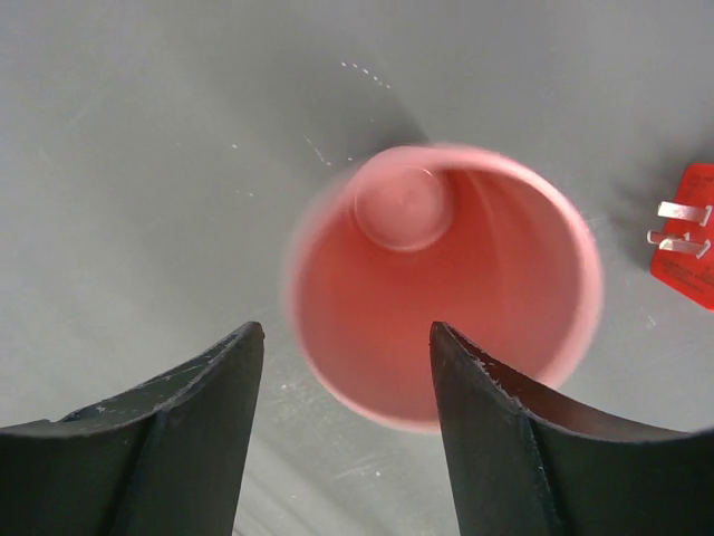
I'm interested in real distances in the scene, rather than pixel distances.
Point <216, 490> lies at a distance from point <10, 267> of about 290 mm.
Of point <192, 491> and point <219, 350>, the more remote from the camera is point <219, 350>.
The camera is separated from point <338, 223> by 242 mm.
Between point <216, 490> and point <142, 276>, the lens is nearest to point <216, 490>.
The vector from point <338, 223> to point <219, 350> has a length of 139 mm.
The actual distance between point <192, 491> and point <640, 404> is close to 273 mm.
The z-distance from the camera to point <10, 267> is 295 mm.
